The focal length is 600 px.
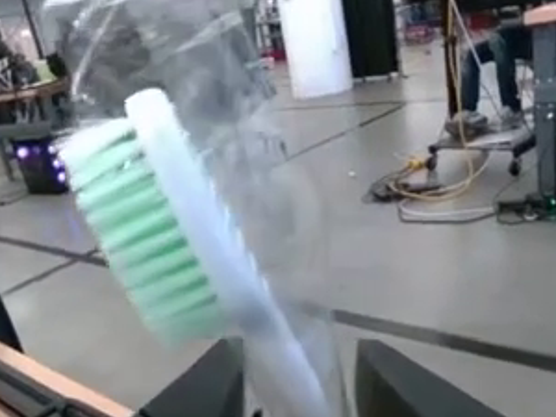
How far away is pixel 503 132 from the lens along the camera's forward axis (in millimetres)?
3316

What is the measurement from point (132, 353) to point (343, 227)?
125.5 centimetres

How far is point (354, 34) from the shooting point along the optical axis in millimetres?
6266

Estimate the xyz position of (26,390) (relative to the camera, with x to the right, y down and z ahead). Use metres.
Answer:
(-0.155, 0.112, 0.356)

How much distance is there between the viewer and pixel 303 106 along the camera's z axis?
233.70 inches

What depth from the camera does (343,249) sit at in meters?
2.71

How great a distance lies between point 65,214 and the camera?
405.7 centimetres

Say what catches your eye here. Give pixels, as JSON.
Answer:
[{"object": "green-bristled toothbrush", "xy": [188, 277]}]

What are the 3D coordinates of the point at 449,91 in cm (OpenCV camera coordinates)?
(93.4, -63.2, 343.0)

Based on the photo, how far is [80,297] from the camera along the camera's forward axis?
8.757 ft

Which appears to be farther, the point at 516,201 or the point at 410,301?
the point at 516,201

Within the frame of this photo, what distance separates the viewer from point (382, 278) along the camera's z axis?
235.5 cm

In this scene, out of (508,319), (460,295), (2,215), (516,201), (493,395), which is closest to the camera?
(493,395)

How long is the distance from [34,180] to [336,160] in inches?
95.21

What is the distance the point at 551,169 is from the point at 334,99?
11.741ft

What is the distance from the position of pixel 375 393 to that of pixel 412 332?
194.1 centimetres

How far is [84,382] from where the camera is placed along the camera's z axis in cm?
197.4

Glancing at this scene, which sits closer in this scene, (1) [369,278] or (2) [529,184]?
(1) [369,278]
